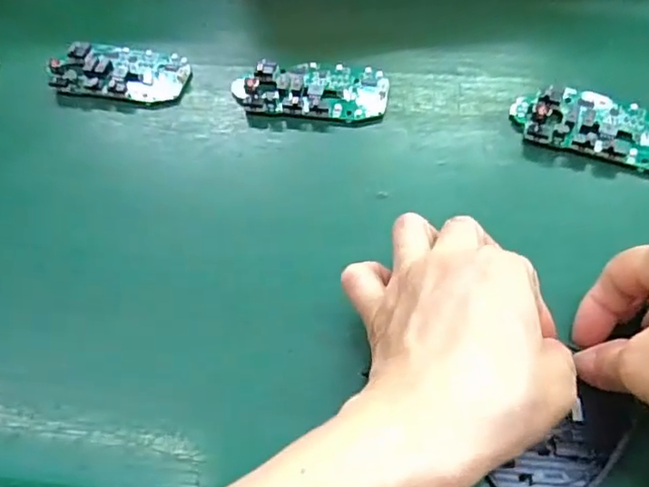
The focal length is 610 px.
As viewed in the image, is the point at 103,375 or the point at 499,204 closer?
the point at 103,375

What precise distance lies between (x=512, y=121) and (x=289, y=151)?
136mm

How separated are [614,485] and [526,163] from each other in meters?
0.181

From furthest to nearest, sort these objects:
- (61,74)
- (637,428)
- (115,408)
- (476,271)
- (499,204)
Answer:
(61,74) → (499,204) → (115,408) → (637,428) → (476,271)

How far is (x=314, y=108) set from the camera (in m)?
0.375

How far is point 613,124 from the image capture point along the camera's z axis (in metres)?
0.351

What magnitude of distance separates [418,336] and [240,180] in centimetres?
18.1

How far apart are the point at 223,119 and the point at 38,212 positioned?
127mm

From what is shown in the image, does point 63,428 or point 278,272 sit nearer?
point 63,428

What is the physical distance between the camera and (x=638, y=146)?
343mm

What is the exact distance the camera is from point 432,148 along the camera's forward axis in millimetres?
367

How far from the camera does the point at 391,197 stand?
1.202ft

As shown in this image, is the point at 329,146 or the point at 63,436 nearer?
the point at 63,436

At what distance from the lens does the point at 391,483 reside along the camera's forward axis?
17.8cm

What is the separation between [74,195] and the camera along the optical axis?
0.374m

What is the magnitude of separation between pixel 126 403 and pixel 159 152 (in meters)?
0.156

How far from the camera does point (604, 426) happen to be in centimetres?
26.8

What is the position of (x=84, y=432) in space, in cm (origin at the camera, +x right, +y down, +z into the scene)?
(-11.2, 8.9, 28.6)

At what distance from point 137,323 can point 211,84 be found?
0.547ft

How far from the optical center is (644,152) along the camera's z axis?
13.46 inches

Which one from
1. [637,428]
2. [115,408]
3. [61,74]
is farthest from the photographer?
[61,74]

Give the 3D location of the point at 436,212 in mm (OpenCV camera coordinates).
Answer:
(66, -19, 360)

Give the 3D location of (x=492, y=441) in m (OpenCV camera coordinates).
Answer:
(0.053, 0.062, 0.192)
